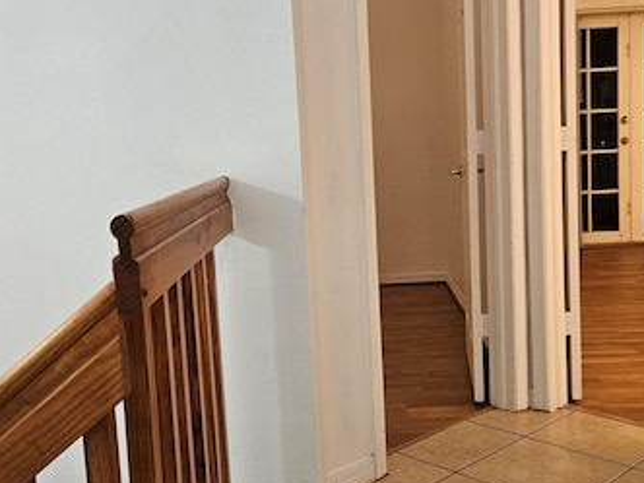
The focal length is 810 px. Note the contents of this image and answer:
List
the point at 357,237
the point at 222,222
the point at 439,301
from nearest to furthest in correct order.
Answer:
the point at 222,222
the point at 357,237
the point at 439,301

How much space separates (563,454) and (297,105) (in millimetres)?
1713

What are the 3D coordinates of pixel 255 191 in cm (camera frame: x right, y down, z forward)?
(-17, -13, 208)

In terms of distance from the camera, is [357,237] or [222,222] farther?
[357,237]

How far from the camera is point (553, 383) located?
3334mm

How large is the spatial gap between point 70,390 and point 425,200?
4996mm

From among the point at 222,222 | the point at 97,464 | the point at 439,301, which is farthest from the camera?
the point at 439,301

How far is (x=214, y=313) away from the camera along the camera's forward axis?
6.55 feet

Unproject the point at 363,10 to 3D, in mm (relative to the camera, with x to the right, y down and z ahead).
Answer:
(136, -753, 2604)

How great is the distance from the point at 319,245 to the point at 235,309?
1.65 feet

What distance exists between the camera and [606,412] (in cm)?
332

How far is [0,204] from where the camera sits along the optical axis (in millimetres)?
2166

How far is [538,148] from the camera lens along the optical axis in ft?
10.3

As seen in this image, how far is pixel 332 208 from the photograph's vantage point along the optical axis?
258 cm

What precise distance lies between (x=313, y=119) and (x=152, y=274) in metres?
1.29

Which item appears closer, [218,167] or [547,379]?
[218,167]

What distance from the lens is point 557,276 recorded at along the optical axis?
3.27 m

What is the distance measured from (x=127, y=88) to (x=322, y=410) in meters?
1.15

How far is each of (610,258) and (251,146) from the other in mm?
5157

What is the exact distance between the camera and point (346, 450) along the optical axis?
2.76 metres

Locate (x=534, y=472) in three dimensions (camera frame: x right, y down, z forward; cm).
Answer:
(74, 80, 283)

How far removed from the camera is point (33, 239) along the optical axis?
217 centimetres

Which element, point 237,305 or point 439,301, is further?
point 439,301
